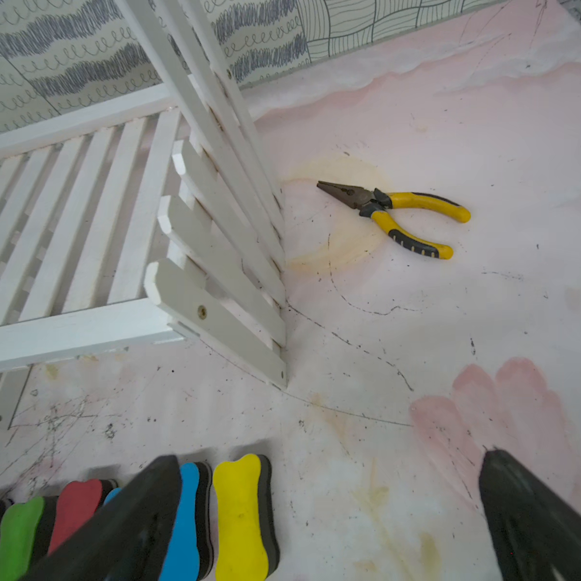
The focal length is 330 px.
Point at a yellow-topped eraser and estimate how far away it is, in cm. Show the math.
Position in the image: (249, 551)
Edge pixels: (218, 518), (272, 517)
Span in pixels = sqrt((272 - 218)**2 + (518 - 517)**2) = 54 px
Physical span ~ 3.7 cm
Depth = focal length * physical span / span in pixels = 330 * 3.7 / 54 = 22.6 cm
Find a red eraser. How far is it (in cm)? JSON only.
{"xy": [81, 499], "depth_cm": 25.5}
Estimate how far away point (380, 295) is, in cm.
29.5
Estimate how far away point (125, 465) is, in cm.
27.7
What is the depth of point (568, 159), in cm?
31.5
